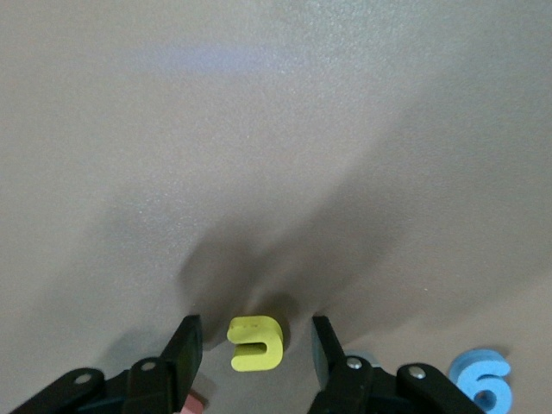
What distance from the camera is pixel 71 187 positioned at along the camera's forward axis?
144 mm

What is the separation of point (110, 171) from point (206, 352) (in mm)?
94

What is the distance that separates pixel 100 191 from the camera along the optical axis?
144 millimetres

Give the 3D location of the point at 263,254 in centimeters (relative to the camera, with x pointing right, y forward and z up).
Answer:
(-0.6, 14.7, -2.0)

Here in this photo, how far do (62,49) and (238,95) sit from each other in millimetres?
72

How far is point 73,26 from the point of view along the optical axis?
0.129m

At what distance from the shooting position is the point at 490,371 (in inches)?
5.78

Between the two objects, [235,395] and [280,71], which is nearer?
[280,71]

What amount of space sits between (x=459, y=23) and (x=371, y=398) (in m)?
0.135

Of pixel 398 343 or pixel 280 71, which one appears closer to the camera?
pixel 280 71

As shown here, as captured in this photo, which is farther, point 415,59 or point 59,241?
point 59,241

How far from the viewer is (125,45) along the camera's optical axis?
130mm

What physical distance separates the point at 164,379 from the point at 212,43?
121mm

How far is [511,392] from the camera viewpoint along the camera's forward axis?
0.514 feet

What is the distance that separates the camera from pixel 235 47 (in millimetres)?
128

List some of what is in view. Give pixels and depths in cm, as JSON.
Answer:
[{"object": "blue letter", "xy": [481, 380], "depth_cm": 14.8}, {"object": "small yellow letter", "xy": [259, 345], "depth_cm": 15.2}]

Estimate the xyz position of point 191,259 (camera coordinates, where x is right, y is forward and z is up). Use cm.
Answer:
(-3.8, 14.9, -2.3)

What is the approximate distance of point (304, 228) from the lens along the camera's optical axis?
0.143 meters
